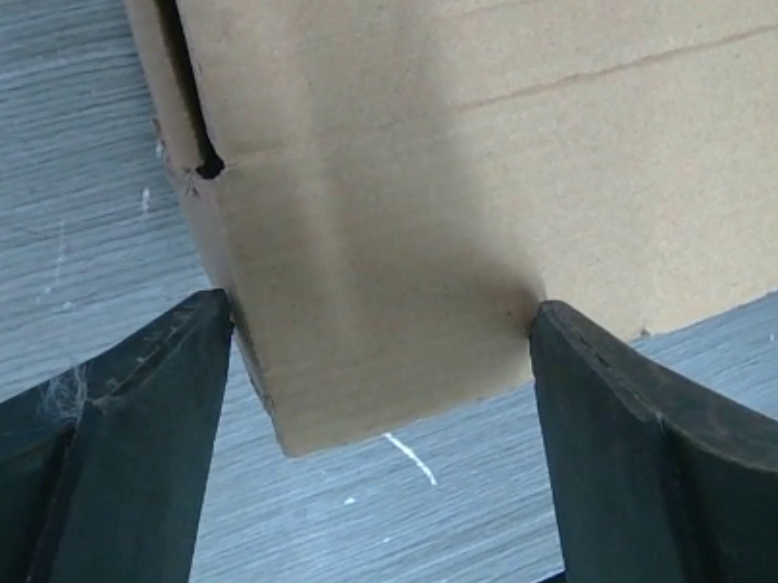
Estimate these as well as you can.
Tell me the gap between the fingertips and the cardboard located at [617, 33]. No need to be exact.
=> 7 cm.
